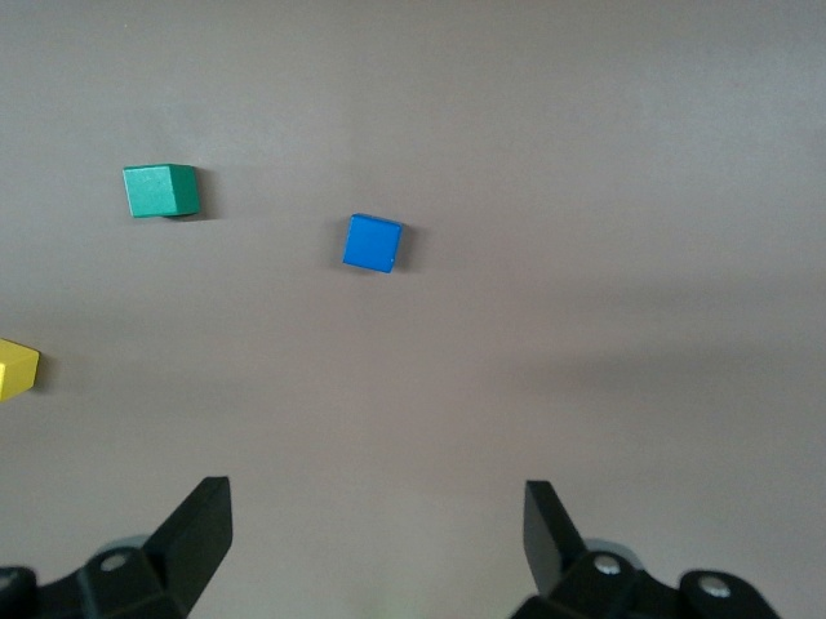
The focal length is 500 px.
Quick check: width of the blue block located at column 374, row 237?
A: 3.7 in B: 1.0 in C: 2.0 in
C
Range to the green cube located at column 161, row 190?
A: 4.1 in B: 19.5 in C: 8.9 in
B
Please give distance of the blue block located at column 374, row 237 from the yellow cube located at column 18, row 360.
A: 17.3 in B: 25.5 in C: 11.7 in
A
